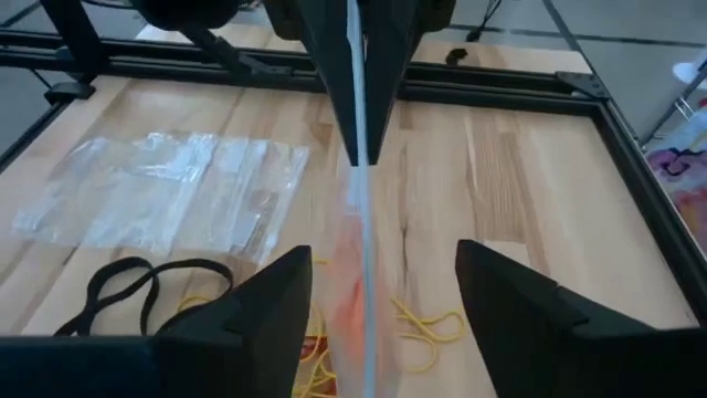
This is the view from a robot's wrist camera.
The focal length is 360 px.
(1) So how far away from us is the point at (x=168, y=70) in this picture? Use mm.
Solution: 521 mm
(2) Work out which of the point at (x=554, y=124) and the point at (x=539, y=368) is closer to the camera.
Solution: the point at (x=539, y=368)
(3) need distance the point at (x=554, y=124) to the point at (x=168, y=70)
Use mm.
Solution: 555 mm
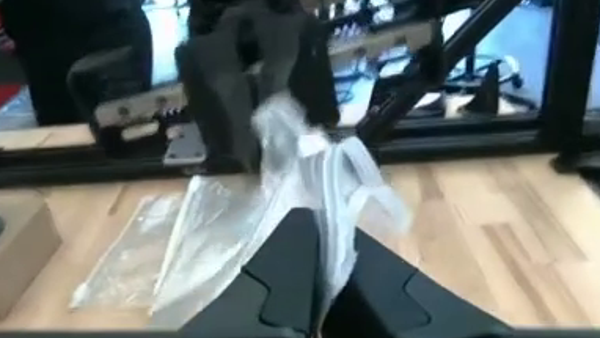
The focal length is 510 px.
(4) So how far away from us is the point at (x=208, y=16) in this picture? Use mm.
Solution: 249 mm
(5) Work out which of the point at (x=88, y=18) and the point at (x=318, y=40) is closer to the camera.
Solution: the point at (x=318, y=40)
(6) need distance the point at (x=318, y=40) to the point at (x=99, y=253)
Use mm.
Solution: 346 mm
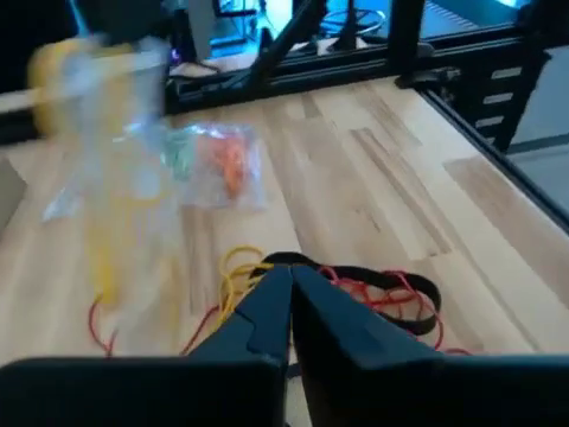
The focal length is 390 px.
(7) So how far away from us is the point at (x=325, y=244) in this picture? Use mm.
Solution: 355 mm
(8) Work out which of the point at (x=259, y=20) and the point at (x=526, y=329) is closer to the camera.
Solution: the point at (x=526, y=329)
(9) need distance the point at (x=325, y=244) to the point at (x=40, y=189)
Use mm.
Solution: 348 mm
